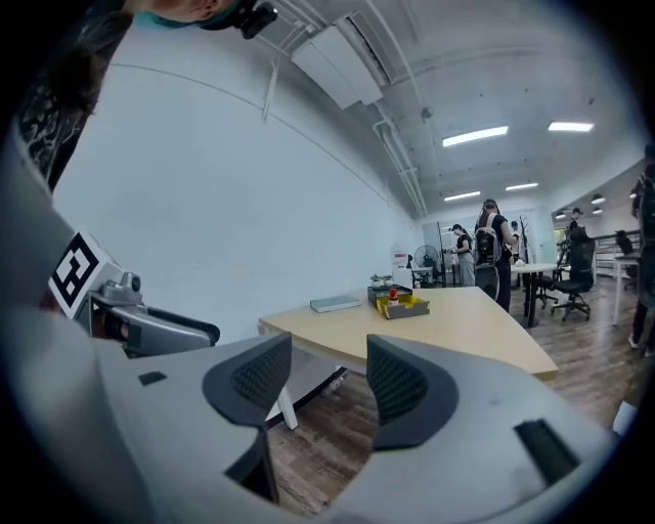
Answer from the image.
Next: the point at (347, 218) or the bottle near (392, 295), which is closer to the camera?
the bottle near (392, 295)
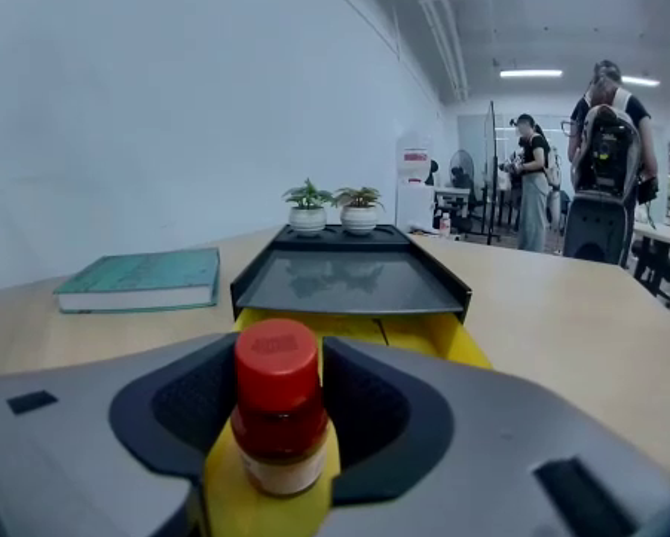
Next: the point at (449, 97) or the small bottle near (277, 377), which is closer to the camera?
the small bottle near (277, 377)
